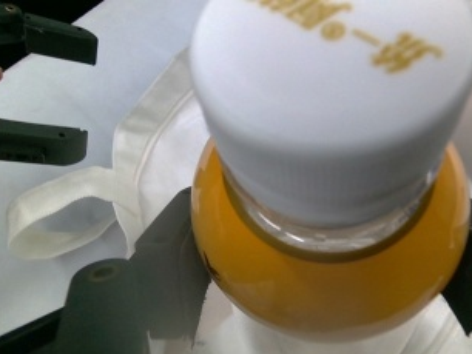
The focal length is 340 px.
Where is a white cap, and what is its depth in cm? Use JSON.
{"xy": [335, 79], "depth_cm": 4.2}
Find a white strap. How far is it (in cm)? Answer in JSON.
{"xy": [94, 182], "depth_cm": 20.3}
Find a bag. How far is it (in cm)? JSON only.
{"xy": [161, 134], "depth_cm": 25.5}
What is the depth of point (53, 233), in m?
0.262
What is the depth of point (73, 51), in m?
0.222
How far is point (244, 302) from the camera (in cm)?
7.2
